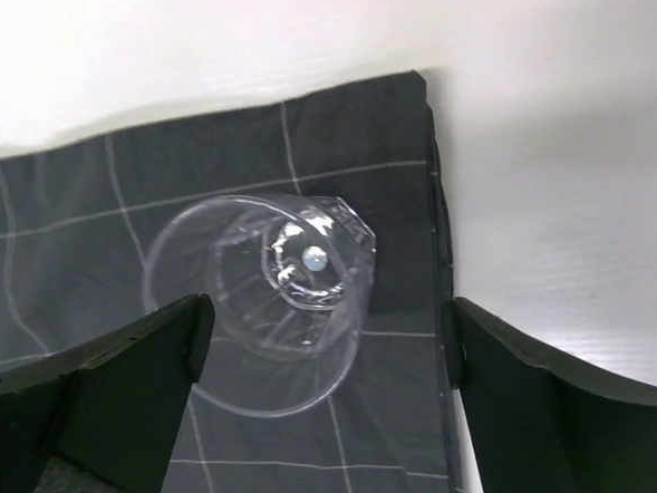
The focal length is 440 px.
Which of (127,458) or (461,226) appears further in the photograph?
(461,226)

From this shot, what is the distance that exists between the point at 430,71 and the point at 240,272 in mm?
138

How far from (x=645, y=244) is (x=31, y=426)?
0.757ft

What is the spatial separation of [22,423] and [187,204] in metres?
0.182

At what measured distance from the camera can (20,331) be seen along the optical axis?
0.303 meters

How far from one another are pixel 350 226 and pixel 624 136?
12.9cm

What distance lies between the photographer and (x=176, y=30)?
23.0cm

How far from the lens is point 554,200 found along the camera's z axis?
0.200 m

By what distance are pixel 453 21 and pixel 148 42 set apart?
15.8 centimetres

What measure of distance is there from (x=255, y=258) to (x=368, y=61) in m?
0.114

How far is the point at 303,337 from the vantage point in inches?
9.06

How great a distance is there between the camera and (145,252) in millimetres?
255

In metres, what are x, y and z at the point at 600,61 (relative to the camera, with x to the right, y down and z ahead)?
(0.117, -0.079, 0.183)

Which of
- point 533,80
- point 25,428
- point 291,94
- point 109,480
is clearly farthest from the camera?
point 291,94

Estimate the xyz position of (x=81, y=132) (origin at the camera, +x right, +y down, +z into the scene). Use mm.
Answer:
(-144, -67, 258)

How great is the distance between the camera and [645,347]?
0.668 feet

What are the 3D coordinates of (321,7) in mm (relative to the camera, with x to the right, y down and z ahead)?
(-3, -114, 208)

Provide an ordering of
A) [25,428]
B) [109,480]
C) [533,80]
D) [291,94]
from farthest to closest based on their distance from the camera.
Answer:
[291,94]
[533,80]
[109,480]
[25,428]

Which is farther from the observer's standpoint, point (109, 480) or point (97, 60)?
point (97, 60)

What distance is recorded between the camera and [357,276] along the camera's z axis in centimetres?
21.8

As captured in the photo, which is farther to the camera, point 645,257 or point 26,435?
point 645,257

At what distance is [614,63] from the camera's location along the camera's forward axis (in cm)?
18.2

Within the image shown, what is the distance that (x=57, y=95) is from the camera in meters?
0.258
